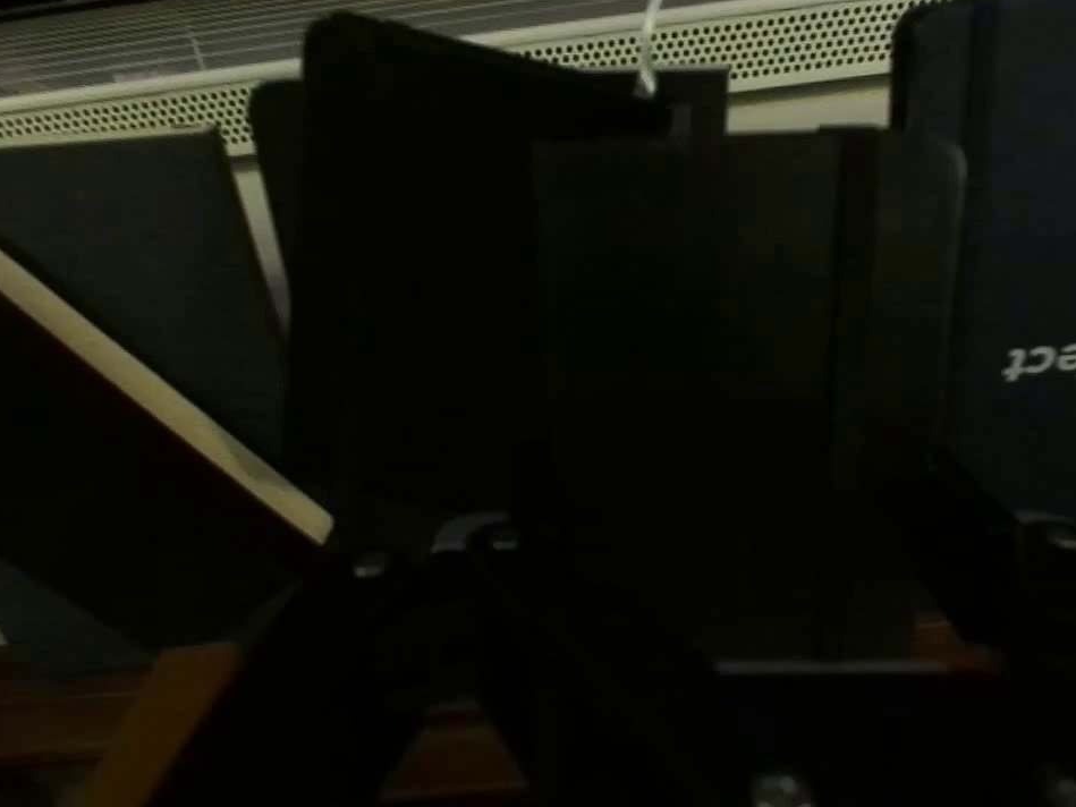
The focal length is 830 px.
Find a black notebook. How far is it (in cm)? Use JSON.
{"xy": [748, 249], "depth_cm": 12.7}
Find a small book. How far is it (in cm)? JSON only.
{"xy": [17, 423], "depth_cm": 25.8}
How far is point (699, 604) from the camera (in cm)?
15.3
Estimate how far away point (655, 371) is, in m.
0.135
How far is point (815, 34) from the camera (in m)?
0.399
